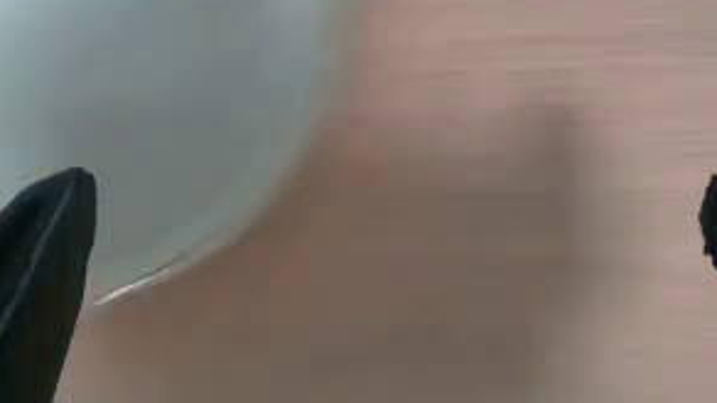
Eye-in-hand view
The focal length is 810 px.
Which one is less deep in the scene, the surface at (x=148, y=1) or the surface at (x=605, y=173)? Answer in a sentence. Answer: That's the surface at (x=605, y=173).
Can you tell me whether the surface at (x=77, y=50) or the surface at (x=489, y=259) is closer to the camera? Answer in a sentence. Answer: The surface at (x=489, y=259) is closer to the camera.
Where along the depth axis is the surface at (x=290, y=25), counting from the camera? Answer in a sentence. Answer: The camera is 22 centimetres from the surface at (x=290, y=25).
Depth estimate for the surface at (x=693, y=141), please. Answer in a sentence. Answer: I'd estimate 19 centimetres.
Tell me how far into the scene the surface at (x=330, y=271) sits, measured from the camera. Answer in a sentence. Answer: I'd say 19 centimetres.
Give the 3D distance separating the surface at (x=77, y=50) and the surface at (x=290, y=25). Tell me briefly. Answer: 6 centimetres
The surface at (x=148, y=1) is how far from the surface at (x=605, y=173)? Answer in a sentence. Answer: I'd say 13 centimetres.
